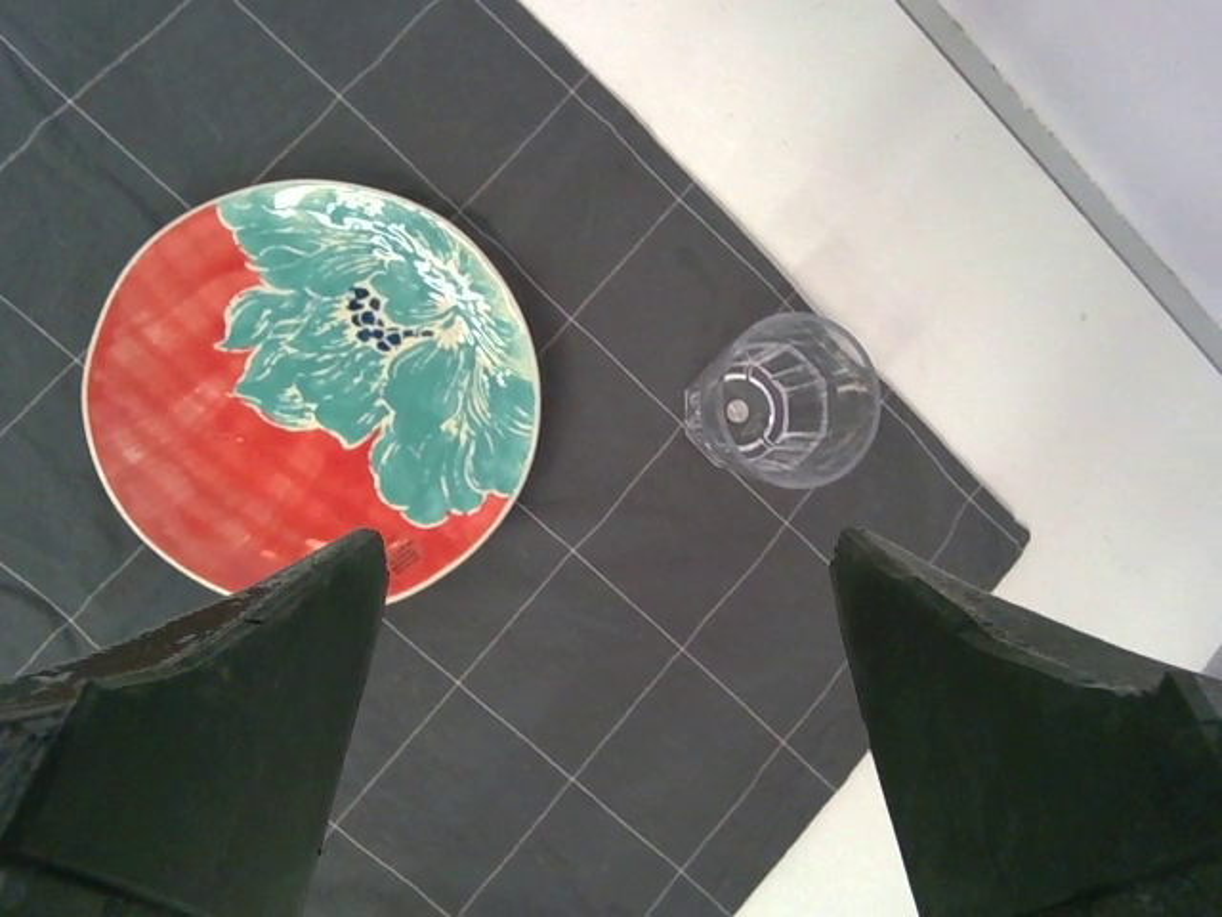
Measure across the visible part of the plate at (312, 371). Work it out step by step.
Real size ~ 21.7 cm
Edge pixels: (85, 381), (539, 396)
Size in the image = sqrt((539 - 85)**2 + (396 - 381)**2) = 454 px
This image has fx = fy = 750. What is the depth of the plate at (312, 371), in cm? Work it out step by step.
Distance = focal length * real size / size in the image = 750 * 21.7 / 454 = 35.8 cm
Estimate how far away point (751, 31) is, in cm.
44.9
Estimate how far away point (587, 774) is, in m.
0.423
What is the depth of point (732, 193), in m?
0.445
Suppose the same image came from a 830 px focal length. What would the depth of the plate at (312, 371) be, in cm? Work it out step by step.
Distance = focal length * real size / size in the image = 830 * 21.7 / 454 = 39.7 cm
